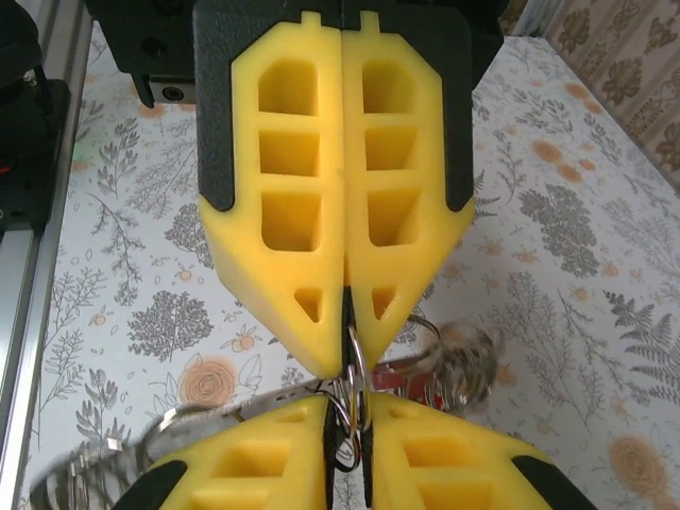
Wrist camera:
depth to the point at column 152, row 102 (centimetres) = 13
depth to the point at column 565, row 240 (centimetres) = 45
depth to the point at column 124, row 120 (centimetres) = 44
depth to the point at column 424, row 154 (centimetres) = 8
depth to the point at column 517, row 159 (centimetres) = 51
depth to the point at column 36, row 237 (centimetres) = 35
